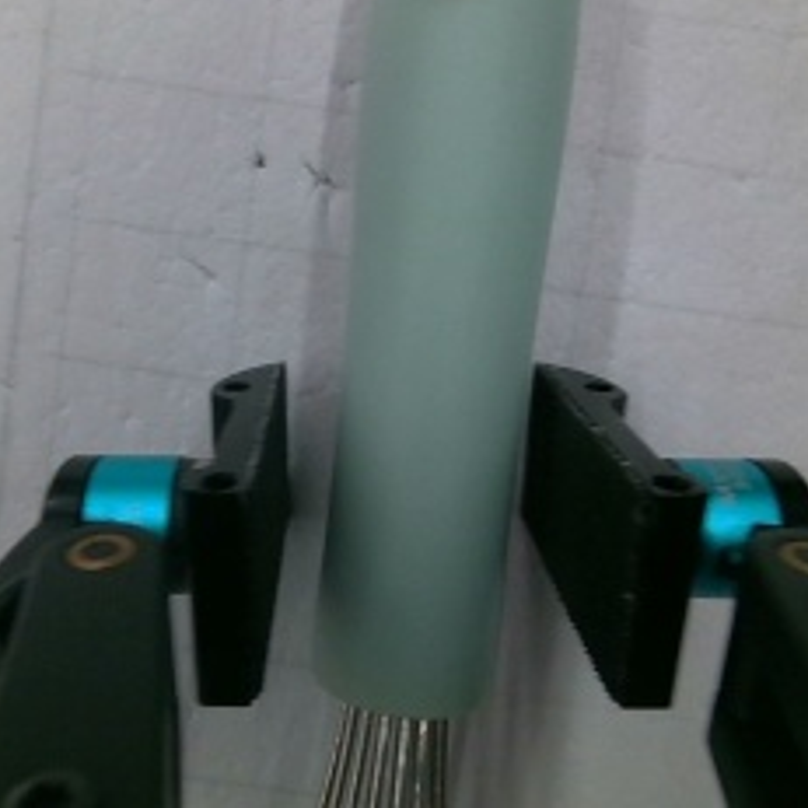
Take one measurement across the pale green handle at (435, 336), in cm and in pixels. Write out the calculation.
Real size ≈ 2.0 cm
Edges: (346, 328), (530, 346)
Apparent size = √((530 - 346)² + (346 - 328)²) = 185 px
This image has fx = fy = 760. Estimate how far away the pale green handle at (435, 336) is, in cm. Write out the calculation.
Distance from the camera = focal length · real size / apparent size = 760 · 2.0 / 185 = 8.2 cm
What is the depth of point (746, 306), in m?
0.108
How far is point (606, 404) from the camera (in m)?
0.083
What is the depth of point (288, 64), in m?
0.105
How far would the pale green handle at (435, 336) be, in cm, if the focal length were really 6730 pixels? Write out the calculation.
Distance from the camera = focal length · real size / apparent size = 6730 · 2.0 / 185 = 72.8 cm
